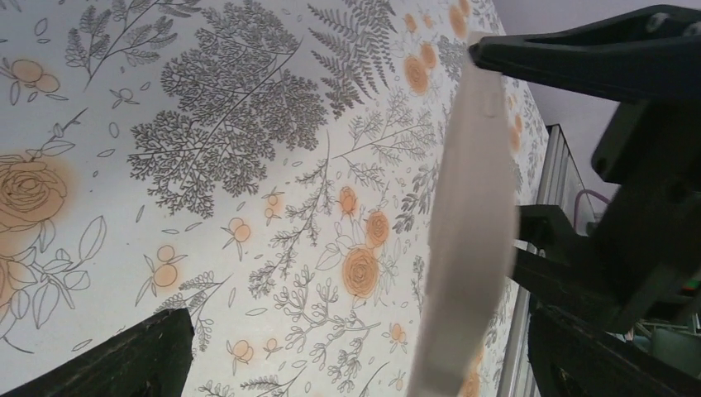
[INFO] the surface at (603, 51) camera distance: 109 millimetres
[INFO] the surface at (556, 25) camera distance: 577 millimetres
[INFO] range to the surface at (648, 17): 130 millimetres
